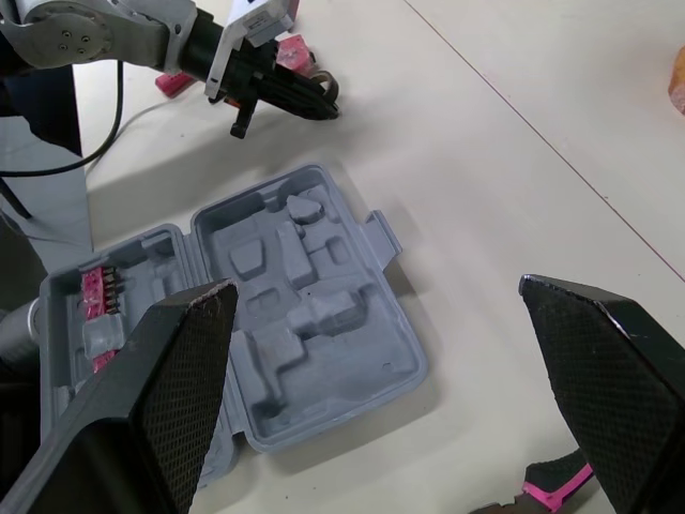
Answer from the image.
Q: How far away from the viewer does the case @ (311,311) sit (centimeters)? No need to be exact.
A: 29
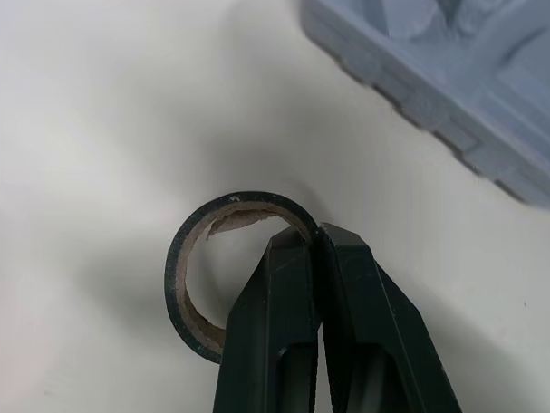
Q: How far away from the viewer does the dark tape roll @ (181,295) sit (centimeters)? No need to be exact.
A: 9
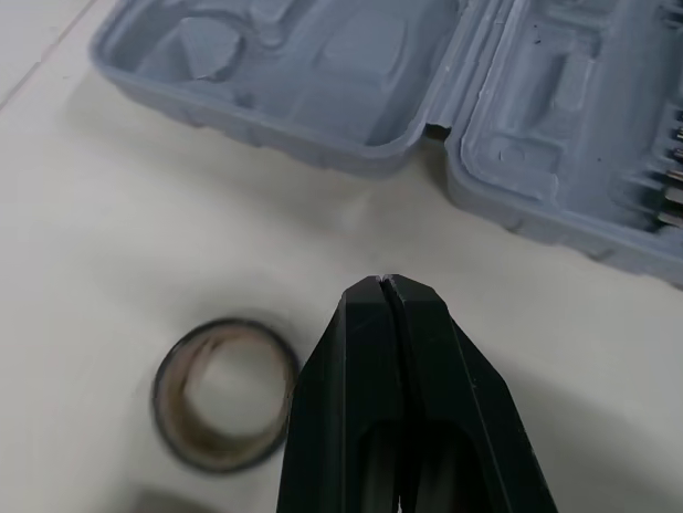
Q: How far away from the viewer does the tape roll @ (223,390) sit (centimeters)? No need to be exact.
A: 13
